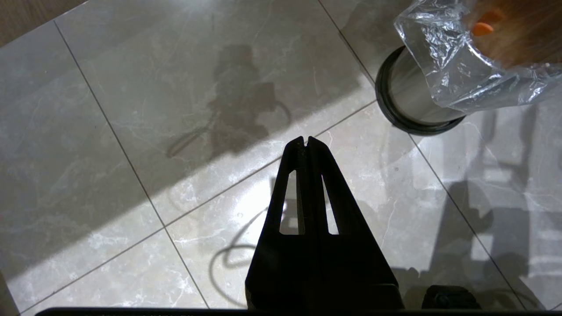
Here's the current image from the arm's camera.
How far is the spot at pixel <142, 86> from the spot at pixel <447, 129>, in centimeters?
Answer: 74.8cm
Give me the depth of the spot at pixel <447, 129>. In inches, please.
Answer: 26.7in
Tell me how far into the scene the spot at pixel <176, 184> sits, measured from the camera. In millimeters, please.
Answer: 673mm
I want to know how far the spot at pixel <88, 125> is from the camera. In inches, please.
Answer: 27.3in
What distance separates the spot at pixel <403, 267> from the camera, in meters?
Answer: 0.647m
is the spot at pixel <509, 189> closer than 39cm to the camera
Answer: no
